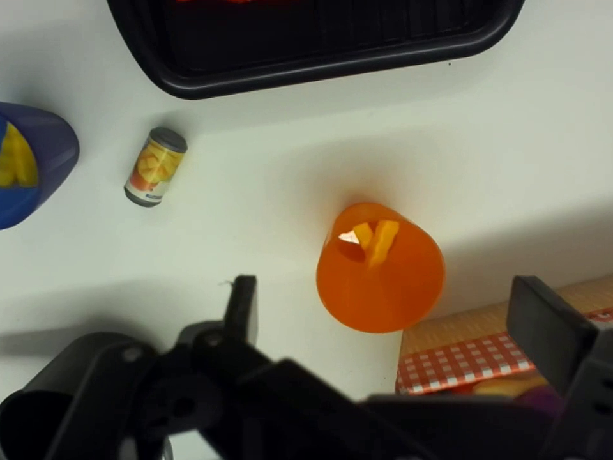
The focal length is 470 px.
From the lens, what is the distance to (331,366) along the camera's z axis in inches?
15.88

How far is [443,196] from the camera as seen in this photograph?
1.146ft

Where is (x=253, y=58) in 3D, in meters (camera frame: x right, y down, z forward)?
(-0.036, -0.115, 0.313)

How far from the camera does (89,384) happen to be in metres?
0.097

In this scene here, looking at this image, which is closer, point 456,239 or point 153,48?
point 153,48

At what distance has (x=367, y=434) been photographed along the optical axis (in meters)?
0.076

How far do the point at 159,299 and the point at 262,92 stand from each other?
0.612 ft

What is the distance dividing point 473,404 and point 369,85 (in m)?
0.262

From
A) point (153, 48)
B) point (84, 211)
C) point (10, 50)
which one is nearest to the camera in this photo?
point (153, 48)

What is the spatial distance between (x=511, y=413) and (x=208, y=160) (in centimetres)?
28.5

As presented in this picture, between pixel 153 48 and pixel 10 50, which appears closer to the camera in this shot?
pixel 153 48

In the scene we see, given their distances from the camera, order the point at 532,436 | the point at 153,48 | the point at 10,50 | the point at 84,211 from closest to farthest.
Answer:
the point at 532,436, the point at 153,48, the point at 10,50, the point at 84,211

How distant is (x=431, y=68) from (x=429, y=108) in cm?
2.6

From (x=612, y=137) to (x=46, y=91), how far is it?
0.397 meters

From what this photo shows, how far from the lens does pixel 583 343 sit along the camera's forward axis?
0.124 m

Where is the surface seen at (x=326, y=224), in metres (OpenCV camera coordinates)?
(0.015, -0.004, 0.358)

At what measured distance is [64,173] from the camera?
0.303 metres

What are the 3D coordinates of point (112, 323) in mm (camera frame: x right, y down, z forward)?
(-164, 79, 389)

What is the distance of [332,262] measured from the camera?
332 millimetres

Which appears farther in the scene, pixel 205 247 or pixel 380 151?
pixel 205 247

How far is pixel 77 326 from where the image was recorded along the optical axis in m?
0.391

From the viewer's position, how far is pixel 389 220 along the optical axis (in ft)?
1.073

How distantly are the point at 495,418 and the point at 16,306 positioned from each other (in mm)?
405
